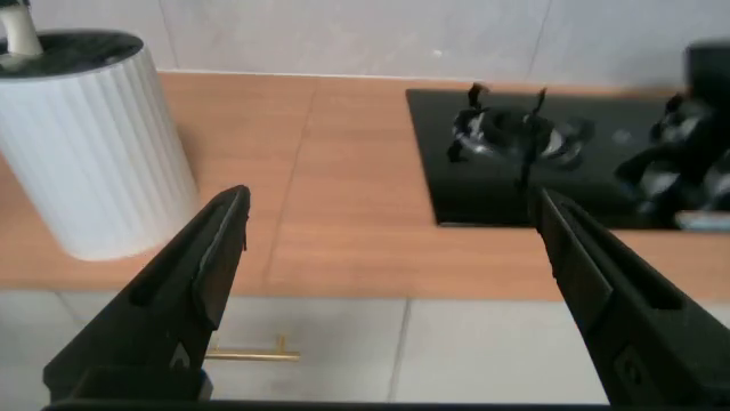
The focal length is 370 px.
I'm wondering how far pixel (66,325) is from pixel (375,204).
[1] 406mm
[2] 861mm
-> [1] 406mm
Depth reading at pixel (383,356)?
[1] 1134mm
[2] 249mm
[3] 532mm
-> [3] 532mm
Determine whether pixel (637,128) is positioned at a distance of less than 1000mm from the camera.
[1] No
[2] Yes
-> [2] Yes
